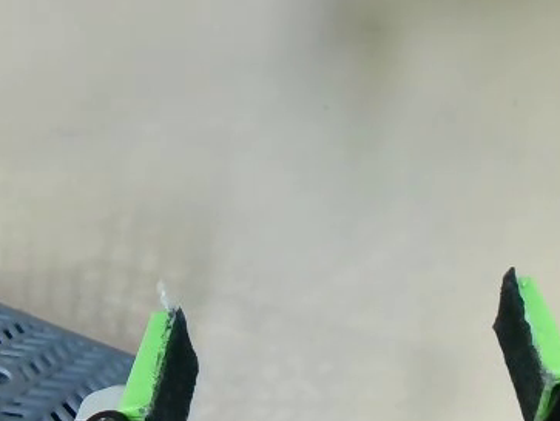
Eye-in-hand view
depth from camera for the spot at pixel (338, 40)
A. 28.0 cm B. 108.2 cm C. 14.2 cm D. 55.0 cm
A. 28.0 cm

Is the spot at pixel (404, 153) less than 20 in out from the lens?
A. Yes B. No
A. Yes

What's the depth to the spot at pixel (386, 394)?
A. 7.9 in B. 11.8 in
B. 11.8 in

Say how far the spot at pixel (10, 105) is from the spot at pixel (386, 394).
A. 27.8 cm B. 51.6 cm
A. 27.8 cm

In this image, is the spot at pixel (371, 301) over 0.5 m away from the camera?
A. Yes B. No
B. No

